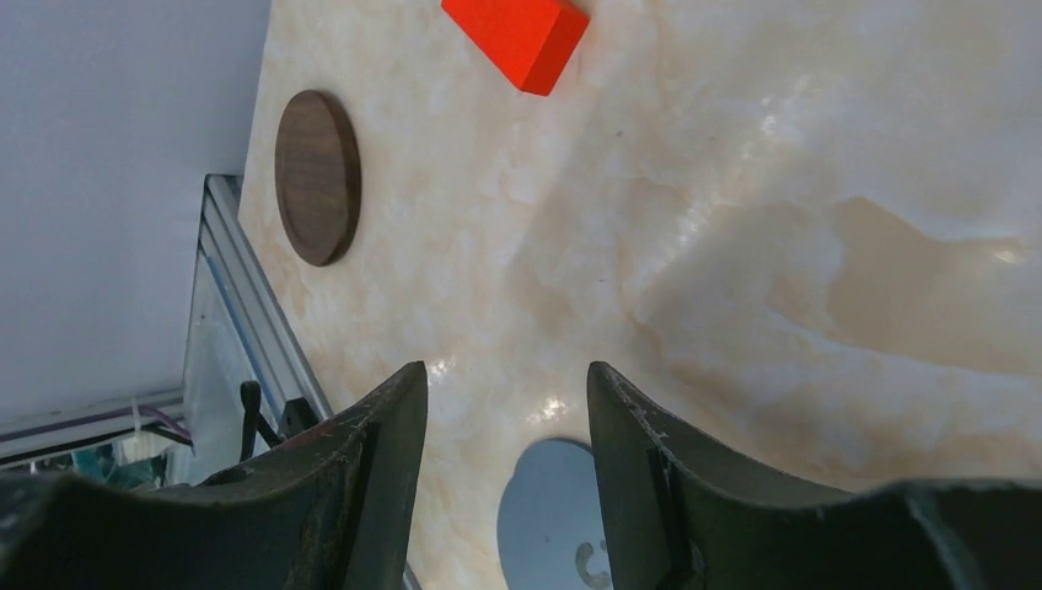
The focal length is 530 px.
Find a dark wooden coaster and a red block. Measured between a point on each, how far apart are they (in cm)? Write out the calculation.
Dark wooden coaster: at (316, 146), depth: about 26.5 cm
Red block: at (526, 31), depth: about 14.9 cm
Gap in the image plane: about 10.4 cm
Depth gap = 26.5 - 14.9 = 11.6 cm
Total distance = sqrt(gap in the image plane^2 + depth gap^2) = sqrt(10.4^2 + 11.6^2) = 15.6 cm
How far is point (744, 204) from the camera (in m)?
0.12
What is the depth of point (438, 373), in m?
0.22
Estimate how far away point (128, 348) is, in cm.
49.2
